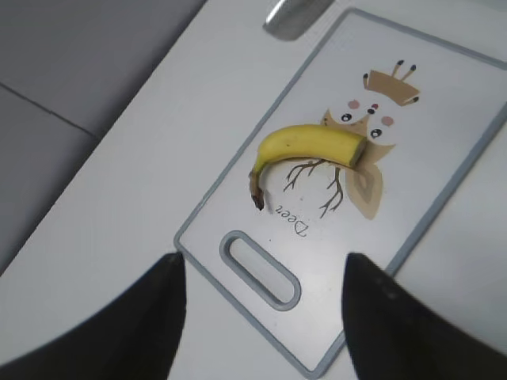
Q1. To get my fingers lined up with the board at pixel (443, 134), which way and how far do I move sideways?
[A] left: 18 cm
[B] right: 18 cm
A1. B

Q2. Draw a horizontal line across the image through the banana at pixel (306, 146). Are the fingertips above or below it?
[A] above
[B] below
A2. B

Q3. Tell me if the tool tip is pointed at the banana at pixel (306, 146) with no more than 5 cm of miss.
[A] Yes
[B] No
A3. B

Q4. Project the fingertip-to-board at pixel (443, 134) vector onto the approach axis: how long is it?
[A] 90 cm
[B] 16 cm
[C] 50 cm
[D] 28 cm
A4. D

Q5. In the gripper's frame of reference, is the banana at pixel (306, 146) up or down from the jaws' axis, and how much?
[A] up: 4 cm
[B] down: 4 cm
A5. B

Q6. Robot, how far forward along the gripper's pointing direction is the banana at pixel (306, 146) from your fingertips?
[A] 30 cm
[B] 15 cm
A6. A

